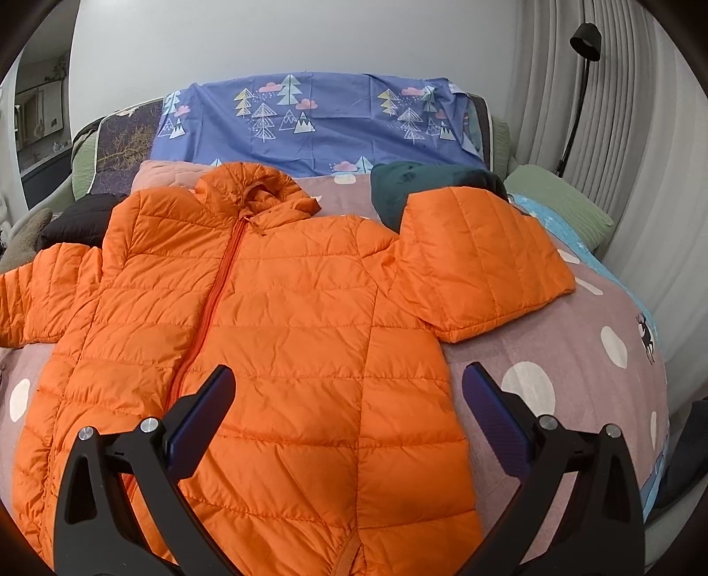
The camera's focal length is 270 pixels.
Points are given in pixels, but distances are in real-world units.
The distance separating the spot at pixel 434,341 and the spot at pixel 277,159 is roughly 37.6 in.
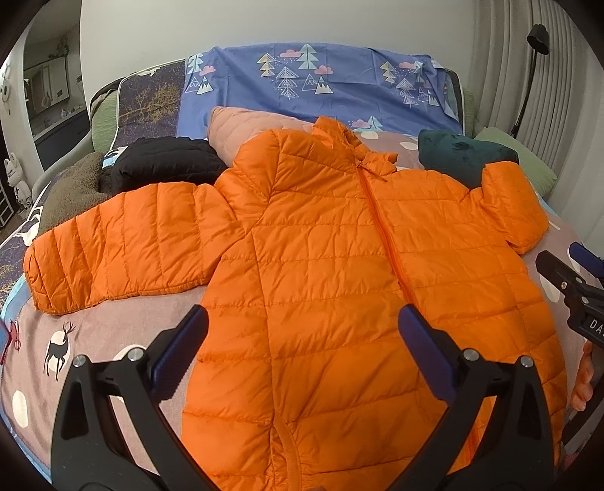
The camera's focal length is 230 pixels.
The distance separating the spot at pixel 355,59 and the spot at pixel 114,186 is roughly 44.5 in.
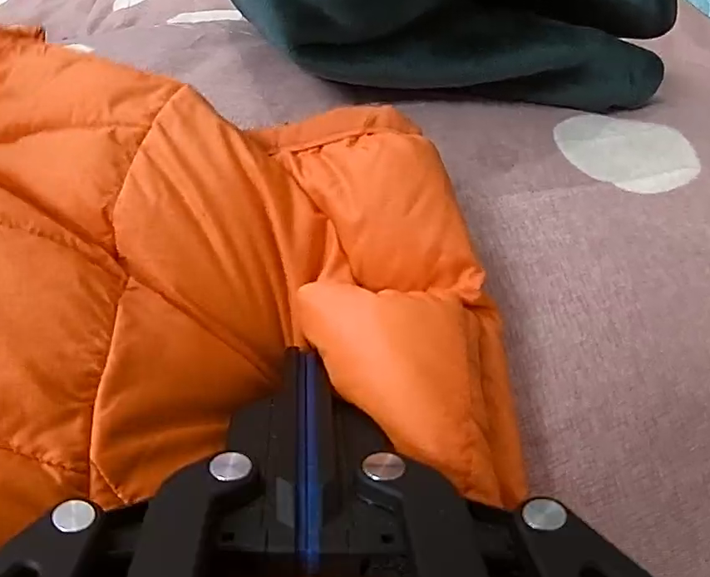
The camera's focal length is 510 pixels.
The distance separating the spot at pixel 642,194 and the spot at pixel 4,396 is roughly 7.8 in.
